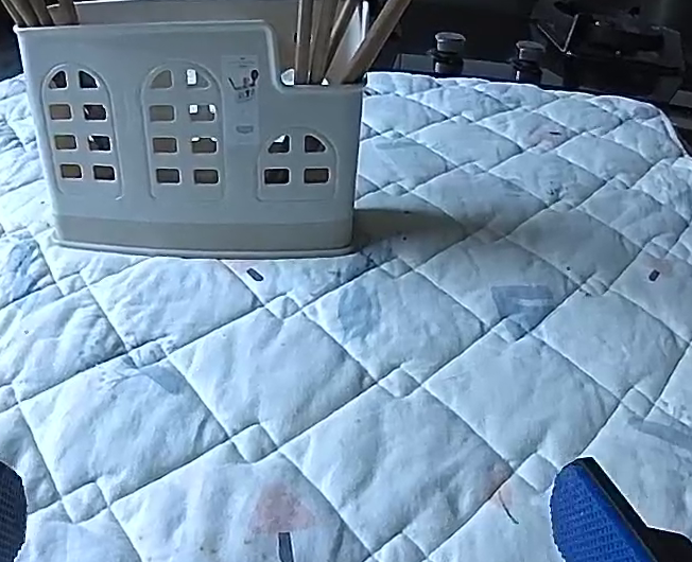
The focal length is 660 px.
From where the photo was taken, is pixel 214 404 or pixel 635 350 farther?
pixel 635 350

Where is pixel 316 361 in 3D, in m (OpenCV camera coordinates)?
(-0.014, 0.039, 0.319)

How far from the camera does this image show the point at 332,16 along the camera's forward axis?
0.350 meters

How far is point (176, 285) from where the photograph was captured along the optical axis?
360mm

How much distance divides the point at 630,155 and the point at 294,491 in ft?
1.469

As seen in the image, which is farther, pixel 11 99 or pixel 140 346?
pixel 11 99

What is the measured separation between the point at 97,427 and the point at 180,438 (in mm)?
39

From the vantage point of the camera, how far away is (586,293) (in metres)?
0.377

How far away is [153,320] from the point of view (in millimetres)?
333

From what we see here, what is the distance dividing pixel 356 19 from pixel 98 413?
253mm

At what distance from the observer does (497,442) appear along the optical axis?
0.283 meters

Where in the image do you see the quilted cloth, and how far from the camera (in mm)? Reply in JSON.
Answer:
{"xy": [308, 411], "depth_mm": 291}

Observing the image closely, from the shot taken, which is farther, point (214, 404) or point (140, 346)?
point (140, 346)

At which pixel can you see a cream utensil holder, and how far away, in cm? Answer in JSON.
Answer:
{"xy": [196, 141], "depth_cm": 34.8}

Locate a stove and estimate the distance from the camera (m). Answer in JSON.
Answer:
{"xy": [605, 40], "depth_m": 0.864}

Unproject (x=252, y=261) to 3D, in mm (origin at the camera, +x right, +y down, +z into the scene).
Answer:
(-56, -12, 387)

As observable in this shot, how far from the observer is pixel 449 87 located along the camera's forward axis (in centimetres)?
64.6

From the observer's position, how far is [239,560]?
0.742 feet

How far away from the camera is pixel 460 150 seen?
1.736ft

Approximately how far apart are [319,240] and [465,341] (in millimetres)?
110
